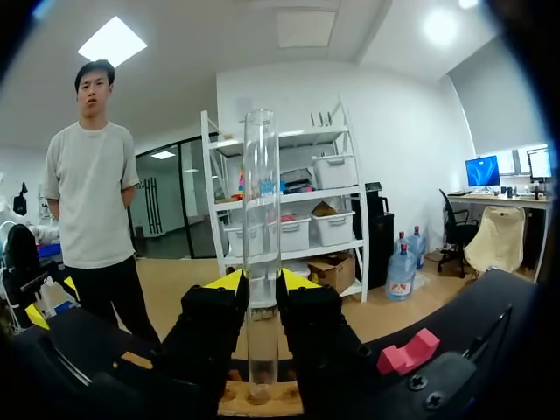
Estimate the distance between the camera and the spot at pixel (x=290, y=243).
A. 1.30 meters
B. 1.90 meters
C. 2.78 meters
A
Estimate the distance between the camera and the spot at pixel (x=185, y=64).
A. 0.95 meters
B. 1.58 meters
B
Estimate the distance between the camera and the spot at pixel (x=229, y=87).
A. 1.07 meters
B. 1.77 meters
B
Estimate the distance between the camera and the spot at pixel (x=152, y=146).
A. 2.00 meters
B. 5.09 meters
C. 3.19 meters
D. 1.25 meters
C
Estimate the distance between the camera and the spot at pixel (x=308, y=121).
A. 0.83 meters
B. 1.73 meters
B
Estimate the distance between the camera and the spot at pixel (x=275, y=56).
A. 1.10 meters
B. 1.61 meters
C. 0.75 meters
B
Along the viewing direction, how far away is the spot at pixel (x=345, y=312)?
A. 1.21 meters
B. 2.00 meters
A
